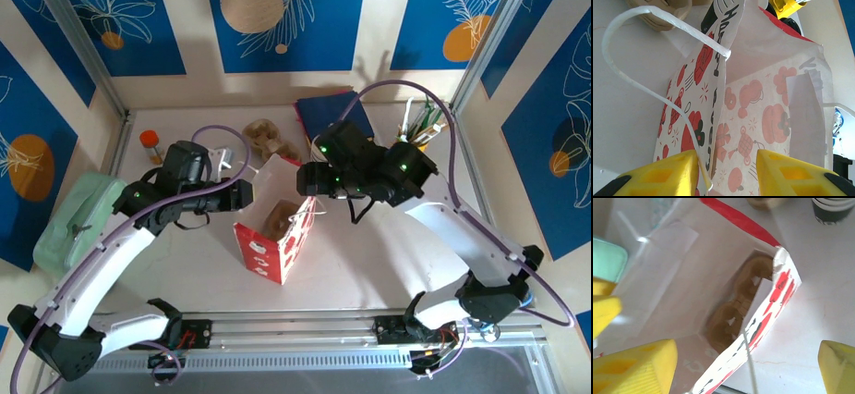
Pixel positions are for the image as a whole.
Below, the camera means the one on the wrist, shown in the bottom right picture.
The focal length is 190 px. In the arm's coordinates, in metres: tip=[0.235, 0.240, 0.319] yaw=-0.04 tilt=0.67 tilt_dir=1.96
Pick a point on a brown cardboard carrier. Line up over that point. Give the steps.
Brown cardboard carrier: at (741, 296)
Going straight down, the gripper lands at: (794, 317)
Gap right in the picture: about -0.101 m
Gap up in the picture: about 0.043 m
Picture right, in the arm's axes = (cos(yaw), sin(yaw)) = (cos(-0.04), sin(-0.04)) = (0.999, -0.040)
Picture up, in the arm's axes = (-sin(yaw), cos(yaw)) = (0.040, 0.999)
Move = gap right * picture right + gap up * picture up = -0.101 * (0.999, -0.040) + 0.043 * (0.040, 0.999) = (-0.099, 0.047) m
Target = tip + move = (0.235, 0.240) + (-0.099, 0.047) = (0.136, 0.287) m
Length of the move = sqrt((-0.099)^2 + 0.047^2) = 0.110 m
Lined up before moving (within 0.02 m)? 0.110 >= 0.02, so no
